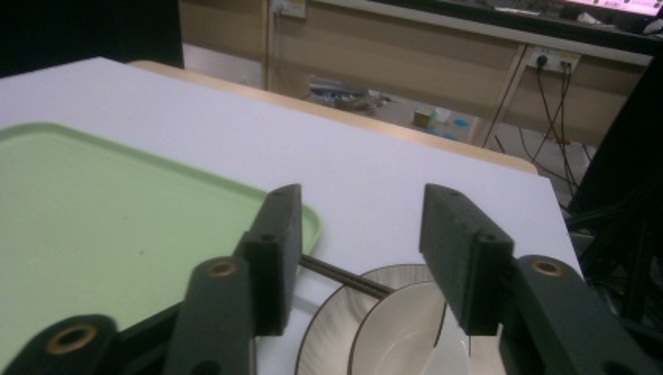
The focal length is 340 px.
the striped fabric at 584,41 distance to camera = Not in view.
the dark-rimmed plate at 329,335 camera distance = 213 millimeters.
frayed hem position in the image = Not in this picture.
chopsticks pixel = 344,277
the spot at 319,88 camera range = 2527 millimeters.
